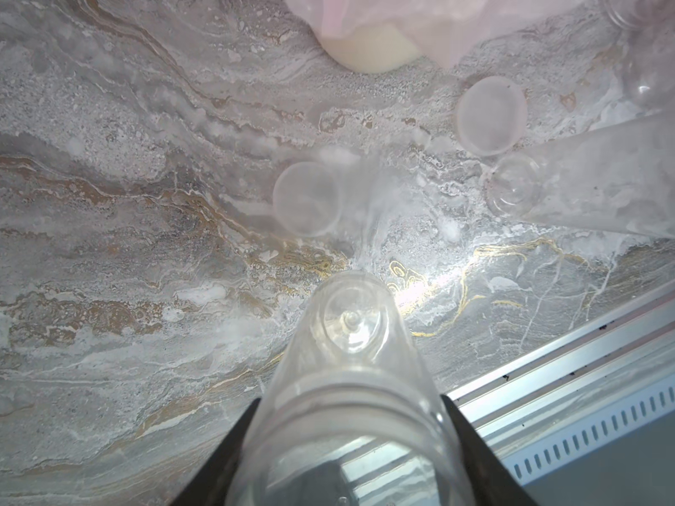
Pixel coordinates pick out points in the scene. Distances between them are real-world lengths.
how far away is point (167,439) from point (41,287) 15.7 centimeters
Along the viewing direction, how far away is point (413,334)? 25.8 centimeters
Depth to point (437,394), please. 25.9 centimeters
Are the camera and point (41,287) separated by more than 10 centimeters? yes
How far away from the viewer does point (167,439) sit? 26.5 centimeters
Find the depth of point (211,331). 25.0 centimeters
